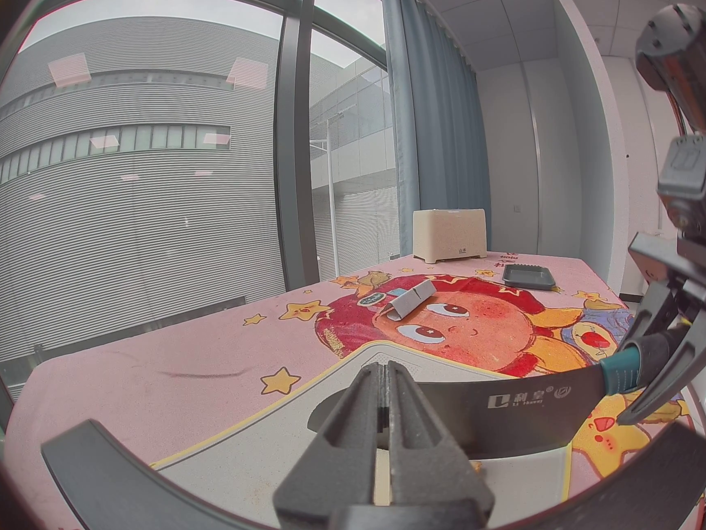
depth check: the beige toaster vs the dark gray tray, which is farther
The beige toaster is the farther one.

